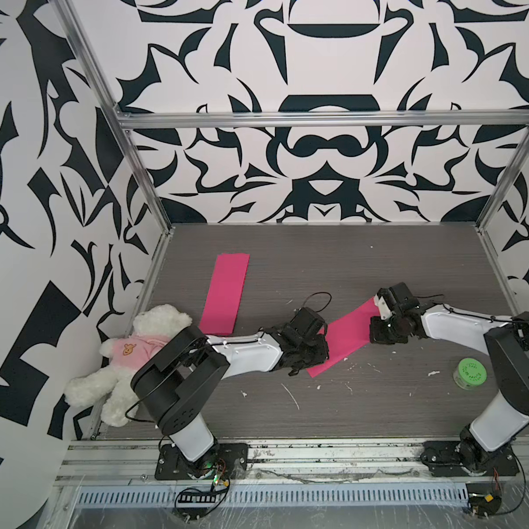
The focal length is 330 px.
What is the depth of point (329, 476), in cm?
74.2
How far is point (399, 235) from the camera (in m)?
1.227
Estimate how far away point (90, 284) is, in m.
0.865
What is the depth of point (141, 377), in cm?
47.7
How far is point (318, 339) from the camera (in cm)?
82.7
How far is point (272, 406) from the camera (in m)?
0.839
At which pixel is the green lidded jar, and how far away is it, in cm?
(466, 375), 83.6 cm
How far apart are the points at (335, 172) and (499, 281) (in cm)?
65.7
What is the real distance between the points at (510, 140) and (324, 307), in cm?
77.4
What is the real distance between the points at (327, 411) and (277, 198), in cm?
70.7
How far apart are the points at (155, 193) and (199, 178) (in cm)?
16.7
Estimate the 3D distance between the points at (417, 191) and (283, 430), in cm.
86.4
